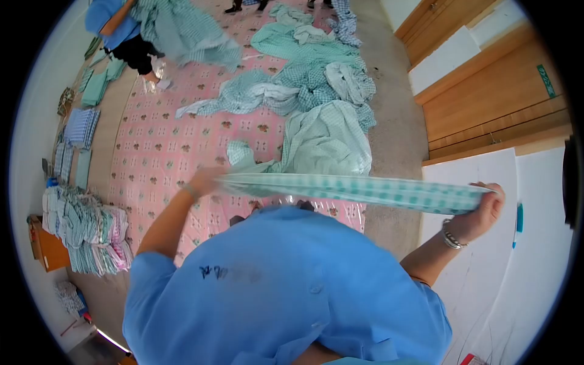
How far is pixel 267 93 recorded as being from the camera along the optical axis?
129.3 cm

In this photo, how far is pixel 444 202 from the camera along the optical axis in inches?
7.84

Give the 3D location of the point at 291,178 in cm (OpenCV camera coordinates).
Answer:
(-0.5, -0.8, 31.9)

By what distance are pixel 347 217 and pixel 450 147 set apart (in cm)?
155.6

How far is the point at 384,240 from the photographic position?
1.706 metres

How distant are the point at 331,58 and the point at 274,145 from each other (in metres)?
0.996

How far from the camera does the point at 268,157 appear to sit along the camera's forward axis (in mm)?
1350

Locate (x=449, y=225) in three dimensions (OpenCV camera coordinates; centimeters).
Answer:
(27.4, 7.5, 23.8)

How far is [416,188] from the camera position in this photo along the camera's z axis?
20.7 centimetres

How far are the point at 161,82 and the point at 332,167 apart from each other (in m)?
1.770

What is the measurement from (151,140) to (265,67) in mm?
1192

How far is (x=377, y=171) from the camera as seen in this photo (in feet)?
5.548

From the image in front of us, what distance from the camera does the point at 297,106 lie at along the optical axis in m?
1.396

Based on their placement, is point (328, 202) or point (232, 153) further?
point (328, 202)

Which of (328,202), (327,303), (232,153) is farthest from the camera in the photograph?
(328,202)

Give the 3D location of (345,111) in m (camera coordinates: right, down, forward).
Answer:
(0.381, -0.535, 1.296)

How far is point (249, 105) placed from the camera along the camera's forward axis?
51.22 inches

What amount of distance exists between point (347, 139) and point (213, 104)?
3.599ft

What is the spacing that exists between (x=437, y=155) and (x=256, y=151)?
6.592 ft

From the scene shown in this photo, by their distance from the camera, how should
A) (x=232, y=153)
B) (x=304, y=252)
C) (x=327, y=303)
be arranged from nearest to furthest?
(x=327, y=303)
(x=304, y=252)
(x=232, y=153)

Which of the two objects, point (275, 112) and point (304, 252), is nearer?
point (304, 252)

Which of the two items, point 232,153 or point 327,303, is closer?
point 327,303

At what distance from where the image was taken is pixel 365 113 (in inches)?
54.41
